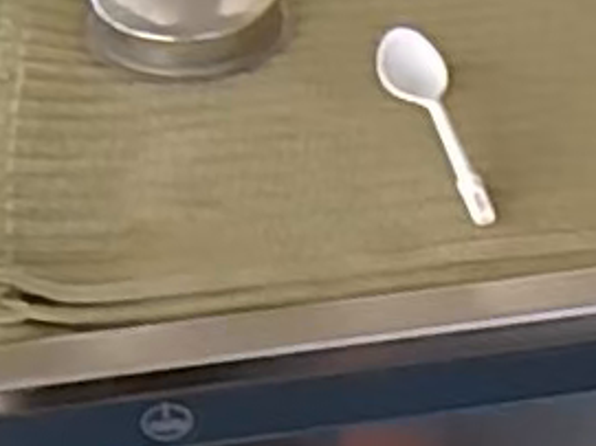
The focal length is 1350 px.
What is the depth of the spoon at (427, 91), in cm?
38.8
